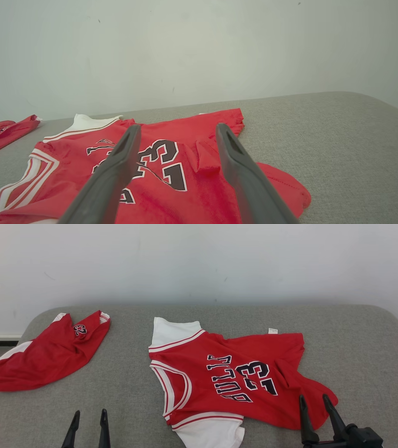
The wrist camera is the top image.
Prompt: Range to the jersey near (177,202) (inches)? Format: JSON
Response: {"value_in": 8}

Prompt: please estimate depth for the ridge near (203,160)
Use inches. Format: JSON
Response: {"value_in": 9}

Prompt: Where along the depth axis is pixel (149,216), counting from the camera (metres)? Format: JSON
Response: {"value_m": 0.20}

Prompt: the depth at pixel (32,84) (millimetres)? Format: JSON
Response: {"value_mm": 642}

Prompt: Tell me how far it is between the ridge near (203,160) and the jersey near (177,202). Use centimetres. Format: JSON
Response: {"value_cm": 5}

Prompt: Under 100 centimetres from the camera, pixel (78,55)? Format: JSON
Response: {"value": true}

